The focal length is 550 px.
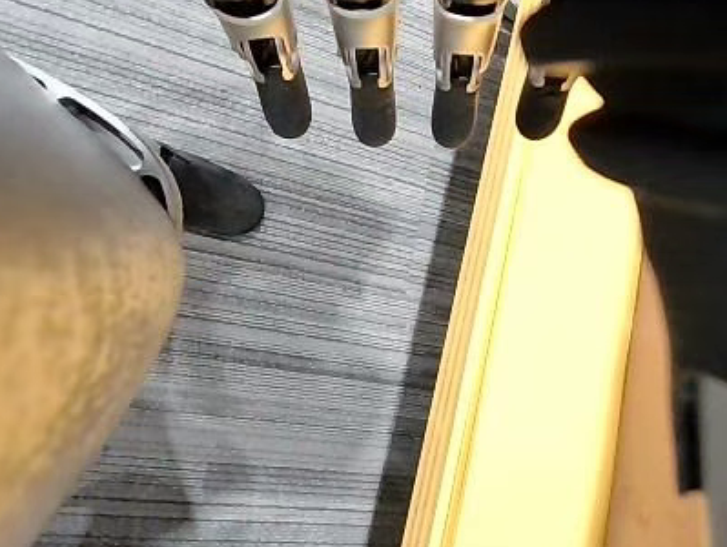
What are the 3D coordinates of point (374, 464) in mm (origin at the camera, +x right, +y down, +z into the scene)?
(14, 211, 633)

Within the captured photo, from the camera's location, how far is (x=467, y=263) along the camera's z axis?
0.477 m

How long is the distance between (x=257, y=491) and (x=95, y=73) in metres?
0.441

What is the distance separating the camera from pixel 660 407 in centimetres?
43.7

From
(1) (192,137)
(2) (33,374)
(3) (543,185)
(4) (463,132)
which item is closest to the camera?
(2) (33,374)

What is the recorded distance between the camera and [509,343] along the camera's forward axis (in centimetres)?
44.4

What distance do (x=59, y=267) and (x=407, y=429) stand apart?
0.555 m

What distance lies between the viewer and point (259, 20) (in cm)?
11.5

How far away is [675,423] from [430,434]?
0.424m

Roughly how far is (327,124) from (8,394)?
1.704ft

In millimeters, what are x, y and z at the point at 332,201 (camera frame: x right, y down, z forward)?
(-33, -79, 606)

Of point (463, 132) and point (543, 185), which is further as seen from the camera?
point (543, 185)

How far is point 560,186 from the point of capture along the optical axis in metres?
0.453

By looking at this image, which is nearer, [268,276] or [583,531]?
[583,531]

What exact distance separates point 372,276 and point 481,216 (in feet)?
0.613

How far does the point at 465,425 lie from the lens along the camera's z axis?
44.1 cm

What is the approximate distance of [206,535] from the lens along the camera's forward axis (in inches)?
22.88

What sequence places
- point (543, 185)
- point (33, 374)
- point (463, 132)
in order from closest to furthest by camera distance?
point (33, 374) → point (463, 132) → point (543, 185)

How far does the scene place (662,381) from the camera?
1.441 feet

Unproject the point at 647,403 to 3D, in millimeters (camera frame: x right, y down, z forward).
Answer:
(236, 108, 450)

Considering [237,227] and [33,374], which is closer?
[33,374]

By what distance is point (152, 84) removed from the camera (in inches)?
21.49

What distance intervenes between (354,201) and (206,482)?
321 millimetres
